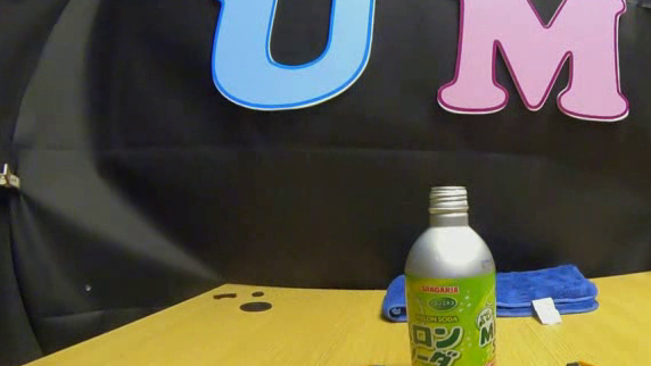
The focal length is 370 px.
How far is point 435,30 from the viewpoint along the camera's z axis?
0.520 m

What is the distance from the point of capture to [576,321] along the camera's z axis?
1.167 ft

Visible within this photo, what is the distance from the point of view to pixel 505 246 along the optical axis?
54.7 cm

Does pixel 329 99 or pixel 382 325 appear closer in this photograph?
pixel 382 325

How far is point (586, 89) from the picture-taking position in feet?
1.546

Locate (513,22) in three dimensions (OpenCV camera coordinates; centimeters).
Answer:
(27.7, -30.9, 48.4)

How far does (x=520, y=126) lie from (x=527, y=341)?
37.8 centimetres

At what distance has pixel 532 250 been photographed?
538 millimetres

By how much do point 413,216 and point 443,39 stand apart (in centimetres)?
33.2

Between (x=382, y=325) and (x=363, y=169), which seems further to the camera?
(x=363, y=169)

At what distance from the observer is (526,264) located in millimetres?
542

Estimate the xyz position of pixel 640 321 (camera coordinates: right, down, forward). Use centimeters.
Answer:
(37.8, 20.5, 29.7)

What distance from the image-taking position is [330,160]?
588 millimetres

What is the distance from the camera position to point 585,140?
492mm

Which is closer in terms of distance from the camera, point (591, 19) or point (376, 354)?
point (376, 354)

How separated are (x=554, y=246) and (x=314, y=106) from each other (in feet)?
1.614

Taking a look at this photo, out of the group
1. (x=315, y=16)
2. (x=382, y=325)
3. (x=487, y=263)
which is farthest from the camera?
(x=315, y=16)

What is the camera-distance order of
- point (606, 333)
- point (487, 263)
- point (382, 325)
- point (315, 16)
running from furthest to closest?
point (315, 16)
point (382, 325)
point (606, 333)
point (487, 263)

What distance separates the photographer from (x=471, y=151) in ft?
1.767

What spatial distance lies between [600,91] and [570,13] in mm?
172

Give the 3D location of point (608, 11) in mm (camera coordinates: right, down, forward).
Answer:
(459, -376, 440)

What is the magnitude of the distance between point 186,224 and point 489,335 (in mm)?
593

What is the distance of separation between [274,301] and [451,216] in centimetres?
44.2
